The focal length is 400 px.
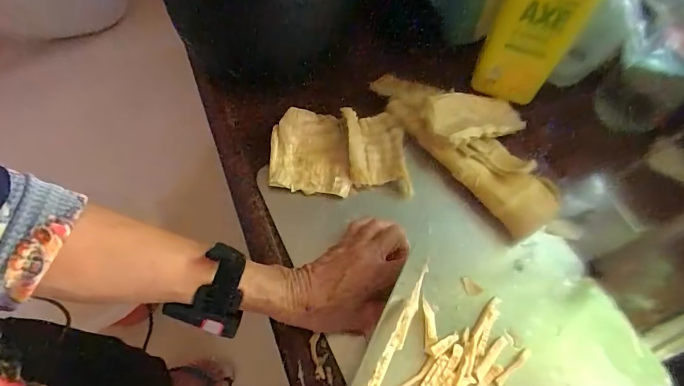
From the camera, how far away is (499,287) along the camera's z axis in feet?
1.353

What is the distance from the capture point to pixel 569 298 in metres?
0.414

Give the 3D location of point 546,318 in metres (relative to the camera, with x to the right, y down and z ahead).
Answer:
(0.206, 0.126, 0.399)

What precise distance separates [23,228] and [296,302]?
0.198 meters

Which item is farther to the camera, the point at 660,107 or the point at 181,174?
the point at 181,174

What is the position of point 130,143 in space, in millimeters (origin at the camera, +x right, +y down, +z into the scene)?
(-1003, -235, 1875)

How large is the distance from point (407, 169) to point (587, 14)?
0.879 ft

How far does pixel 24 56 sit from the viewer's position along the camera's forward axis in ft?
5.075

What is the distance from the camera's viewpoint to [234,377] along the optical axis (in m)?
1.066

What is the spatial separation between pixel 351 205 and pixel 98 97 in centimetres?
174.6

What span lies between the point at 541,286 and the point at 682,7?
0.375m

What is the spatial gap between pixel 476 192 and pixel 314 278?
0.220m

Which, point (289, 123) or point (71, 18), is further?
point (71, 18)

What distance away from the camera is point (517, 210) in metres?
0.442

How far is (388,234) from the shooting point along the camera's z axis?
0.391 metres

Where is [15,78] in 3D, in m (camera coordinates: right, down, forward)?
(-1.271, -0.445, 1.539)

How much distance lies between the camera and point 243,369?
1074 millimetres

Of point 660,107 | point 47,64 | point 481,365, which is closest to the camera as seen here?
point 481,365

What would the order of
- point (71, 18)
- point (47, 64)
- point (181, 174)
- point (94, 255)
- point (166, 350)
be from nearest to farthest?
point (94, 255), point (166, 350), point (71, 18), point (47, 64), point (181, 174)

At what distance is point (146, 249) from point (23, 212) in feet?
0.249

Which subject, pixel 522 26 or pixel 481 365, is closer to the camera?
pixel 481 365

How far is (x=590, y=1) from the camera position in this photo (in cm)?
43.9

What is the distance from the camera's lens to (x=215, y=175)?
2054 millimetres
